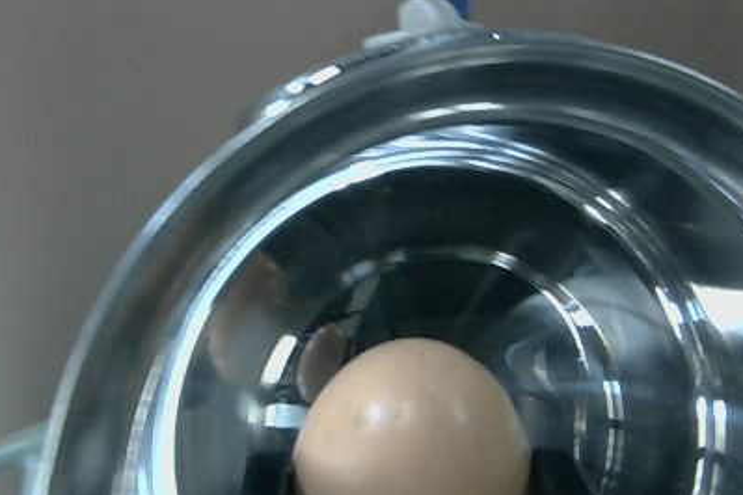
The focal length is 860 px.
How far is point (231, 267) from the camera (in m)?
0.216
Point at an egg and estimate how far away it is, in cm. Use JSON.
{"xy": [412, 451], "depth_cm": 14.6}
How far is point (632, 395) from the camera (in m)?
0.299
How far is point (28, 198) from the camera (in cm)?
33.2
